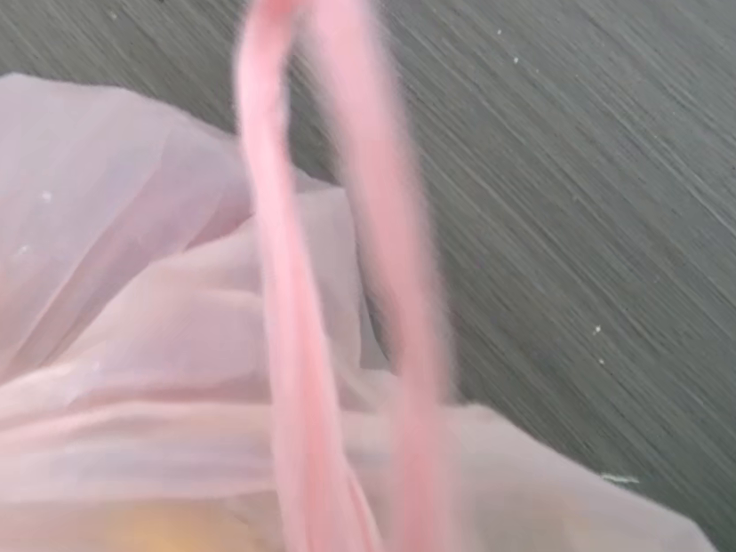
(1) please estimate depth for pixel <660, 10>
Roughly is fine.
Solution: That's 14 inches.
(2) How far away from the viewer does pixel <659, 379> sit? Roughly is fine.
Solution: Maybe 12 inches.
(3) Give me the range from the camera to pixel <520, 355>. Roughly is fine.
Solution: Around 11 inches.
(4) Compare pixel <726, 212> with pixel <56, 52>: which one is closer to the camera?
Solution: Pixel <56, 52>, by the look of it.
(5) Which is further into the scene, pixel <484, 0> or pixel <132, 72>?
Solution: Pixel <484, 0> is the more distant one.
